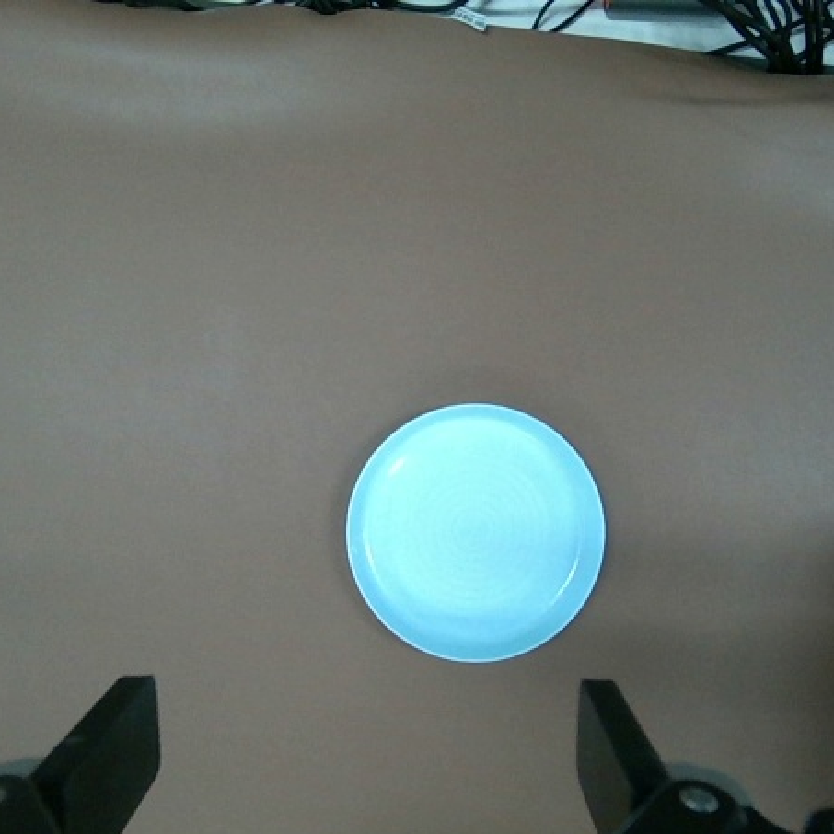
To pick up the blue plate, how wide is it across, in cm? No need to be exact.
approximately 19cm

